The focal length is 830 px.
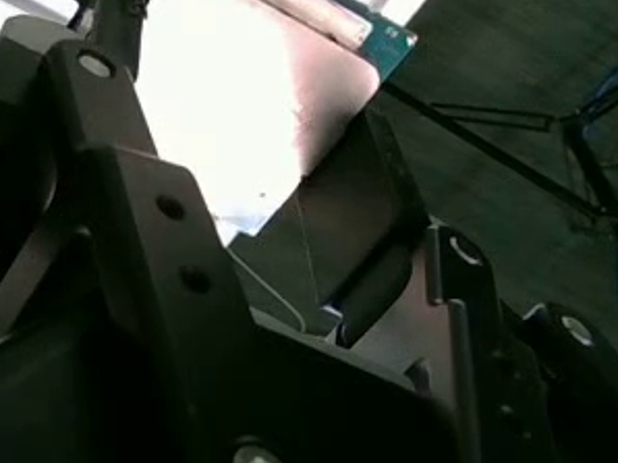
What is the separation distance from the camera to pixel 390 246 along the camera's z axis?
0.135 meters

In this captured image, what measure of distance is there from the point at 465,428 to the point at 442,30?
129.5 cm

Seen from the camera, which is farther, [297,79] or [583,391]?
[297,79]

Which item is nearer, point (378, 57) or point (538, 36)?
point (378, 57)

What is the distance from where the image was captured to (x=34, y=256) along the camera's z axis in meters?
0.096

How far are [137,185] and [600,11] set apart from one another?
1364mm

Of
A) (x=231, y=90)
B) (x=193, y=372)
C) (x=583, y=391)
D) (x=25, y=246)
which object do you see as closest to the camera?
(x=193, y=372)

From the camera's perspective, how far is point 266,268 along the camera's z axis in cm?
168.9

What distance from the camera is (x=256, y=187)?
0.520 ft

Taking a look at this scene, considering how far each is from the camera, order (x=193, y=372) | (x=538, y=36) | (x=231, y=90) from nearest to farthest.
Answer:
(x=193, y=372), (x=231, y=90), (x=538, y=36)

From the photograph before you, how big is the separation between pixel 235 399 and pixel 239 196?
0.293 ft

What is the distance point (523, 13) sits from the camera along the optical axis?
1.315 metres

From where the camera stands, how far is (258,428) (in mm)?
71

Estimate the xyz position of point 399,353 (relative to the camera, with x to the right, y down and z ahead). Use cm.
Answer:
(1.1, 1.6, 11.4)

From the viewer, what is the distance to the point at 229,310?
8.1 centimetres

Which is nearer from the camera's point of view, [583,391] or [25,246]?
[25,246]

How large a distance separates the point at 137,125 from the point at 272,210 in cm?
6.4

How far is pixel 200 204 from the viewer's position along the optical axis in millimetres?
92

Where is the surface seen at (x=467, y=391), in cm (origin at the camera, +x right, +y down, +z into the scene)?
(1.7, 1.7, 9.5)

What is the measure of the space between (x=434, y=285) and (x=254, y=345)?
43 millimetres

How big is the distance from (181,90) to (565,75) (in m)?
1.352

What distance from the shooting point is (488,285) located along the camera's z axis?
0.389 ft

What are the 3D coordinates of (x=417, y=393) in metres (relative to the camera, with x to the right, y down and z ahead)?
(0.012, 0.018, 0.101)
